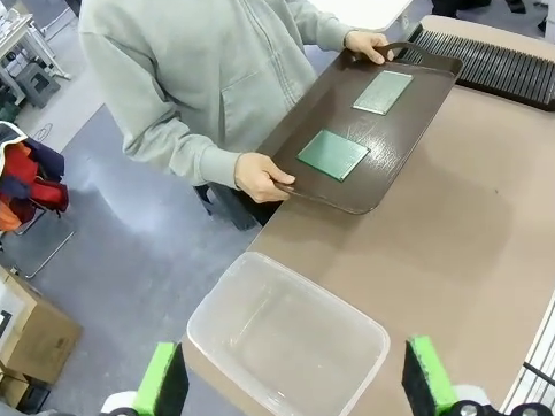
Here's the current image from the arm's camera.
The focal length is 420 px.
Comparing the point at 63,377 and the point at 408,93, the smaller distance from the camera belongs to the point at 408,93.
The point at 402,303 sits 71.7 centimeters from the camera.
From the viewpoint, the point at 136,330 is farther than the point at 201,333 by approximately 119.9 centimeters.
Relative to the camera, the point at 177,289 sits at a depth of 199.6 centimeters.
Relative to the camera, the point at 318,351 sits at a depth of 72.4 centimeters.
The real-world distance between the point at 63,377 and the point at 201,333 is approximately 168.6 centimeters.
